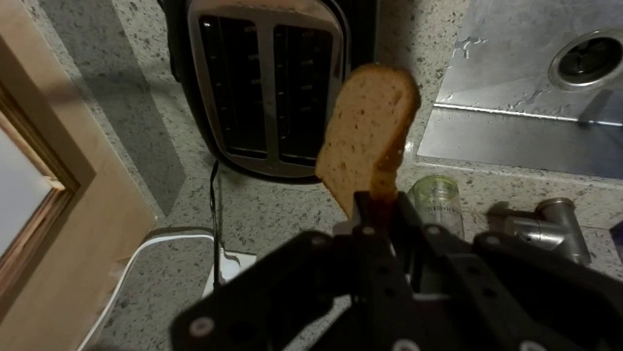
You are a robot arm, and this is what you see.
### From this vantage point, how far off is the bread slice? A rough figure will do.
It's 16 cm away.

### What would a ruler say the bread slice is, lengthwise? A rough figure will do.
Around 7 cm, longest side.

